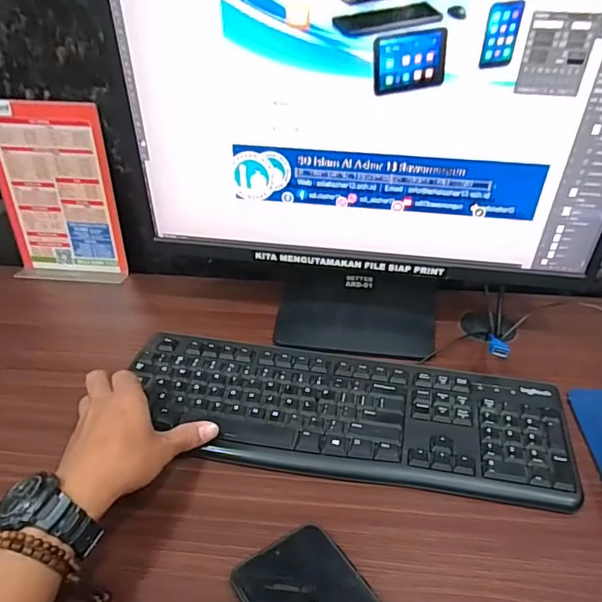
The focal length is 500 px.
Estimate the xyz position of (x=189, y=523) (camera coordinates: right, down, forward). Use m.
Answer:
(-0.092, 0.185, 0.388)

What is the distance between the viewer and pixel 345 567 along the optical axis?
1.099ft

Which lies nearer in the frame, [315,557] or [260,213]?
[315,557]

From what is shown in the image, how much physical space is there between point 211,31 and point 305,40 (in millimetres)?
84

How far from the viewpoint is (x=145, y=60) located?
0.51m

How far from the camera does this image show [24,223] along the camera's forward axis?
707 mm

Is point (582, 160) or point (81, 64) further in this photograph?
point (81, 64)

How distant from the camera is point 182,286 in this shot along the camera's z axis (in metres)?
0.73

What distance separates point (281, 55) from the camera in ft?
1.60

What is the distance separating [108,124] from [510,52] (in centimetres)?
44.7

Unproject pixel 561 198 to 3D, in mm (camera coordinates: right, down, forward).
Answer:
(255, -95, 505)

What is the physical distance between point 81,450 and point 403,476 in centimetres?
26.0

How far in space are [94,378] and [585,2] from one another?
504 millimetres

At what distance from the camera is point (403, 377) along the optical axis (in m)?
0.51

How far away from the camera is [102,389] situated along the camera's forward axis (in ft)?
1.38

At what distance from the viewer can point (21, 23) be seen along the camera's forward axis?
1.978 feet

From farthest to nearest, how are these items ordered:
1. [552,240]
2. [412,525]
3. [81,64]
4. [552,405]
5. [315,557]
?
[81,64]
[552,240]
[552,405]
[412,525]
[315,557]

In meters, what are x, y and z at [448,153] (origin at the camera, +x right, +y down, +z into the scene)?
(0.141, -0.133, 0.499)

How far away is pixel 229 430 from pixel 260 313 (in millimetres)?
261

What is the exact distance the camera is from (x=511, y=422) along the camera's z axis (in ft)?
1.48

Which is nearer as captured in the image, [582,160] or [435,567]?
[435,567]

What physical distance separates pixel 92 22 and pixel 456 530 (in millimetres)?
626

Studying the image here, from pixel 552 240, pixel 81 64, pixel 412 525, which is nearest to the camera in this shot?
pixel 412 525
